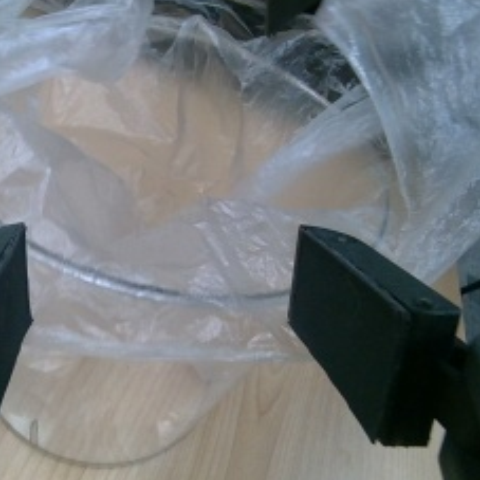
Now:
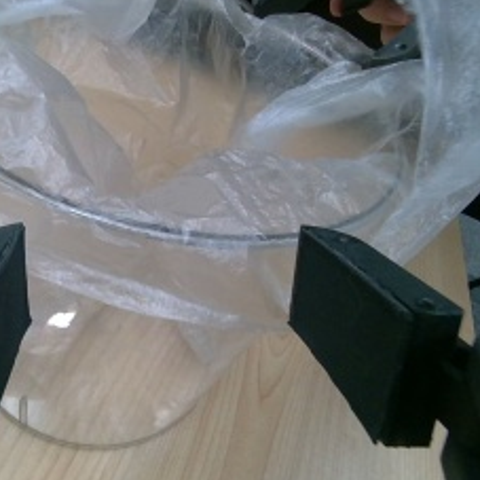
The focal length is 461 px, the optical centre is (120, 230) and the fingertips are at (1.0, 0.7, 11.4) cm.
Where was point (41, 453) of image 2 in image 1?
[50, 472]
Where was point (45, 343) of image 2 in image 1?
[52, 364]
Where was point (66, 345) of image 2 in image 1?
[72, 367]
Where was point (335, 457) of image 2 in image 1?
[331, 472]
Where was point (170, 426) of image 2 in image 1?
[173, 444]
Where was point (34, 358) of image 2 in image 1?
[42, 377]
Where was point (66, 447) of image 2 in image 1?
[75, 465]
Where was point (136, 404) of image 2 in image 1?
[140, 423]
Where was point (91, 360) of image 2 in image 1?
[97, 380]
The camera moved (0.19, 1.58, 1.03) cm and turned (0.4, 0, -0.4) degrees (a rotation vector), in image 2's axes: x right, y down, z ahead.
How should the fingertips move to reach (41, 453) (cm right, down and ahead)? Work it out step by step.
Match in image 1: (50, 472)
Lens distortion: small
With the camera's turn undone = (50, 472) rotated by (-0.4, 0, 0.4) degrees = (48, 476)
Parallax in y = 476 − 453 = 23 px
Pixels from centre = 476 − 230 = 246 px
Depth = (focal length × move down − pixels from centre × move ahead) / parallax = (461 × 1.58 − 246 × 1.03) / 23 = (728.38 − 253.38) / 23 = 475 / 23 = 20.7 cm
Right of the camera = (x − centre x) × depth / focal length = (41 − 120) × 20.7 / 461 = -3.5 cm
Down from the camera = (y − centre y) × depth / focal length = (453 − 230) × 20.7 / 461 = 10.0 cm
Offset = (right, down, depth) − fingertips = (-3.5, 10.0, 20.7) − (1.0, 0.7, 11.4) = (-4.5, 9.3, 9.3) cm
Would closing now pinch that exact spot? no
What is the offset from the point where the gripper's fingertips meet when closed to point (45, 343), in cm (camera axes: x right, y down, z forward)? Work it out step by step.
Match in image 1: (52, 364)
Lens distortion: small
With the camera's turn undone = (52, 364) rotated by (-0.4, 0, 0.4) degrees = (51, 367)
Parallax in y = 367 − 343 = 24 px
Pixels from centre = 367 − 230 = 137 px
Depth = (focal length × move down − pixels from centre × move ahead) / parallax = (461 × 1.58 − 137 × 1.03) / 24 = (728.38 − 141.11) / 24 = 587.27 / 24 = 24.5 cm
Right of the camera = (x − centre x) × depth / focal length = (45 − 120) × 24.5 / 461 = -4.0 cm
Down from the camera = (y − centre y) × depth / focal length = (343 − 230) × 24.5 / 461 = 6.0 cm
Offset = (right, down, depth) − fingertips = (-4.0, 6.0, 24.5) − (1.0, 0.7, 11.4) = (-5.0, 5.3, 13.1) cm
Would closing now pinch that exact spot? no
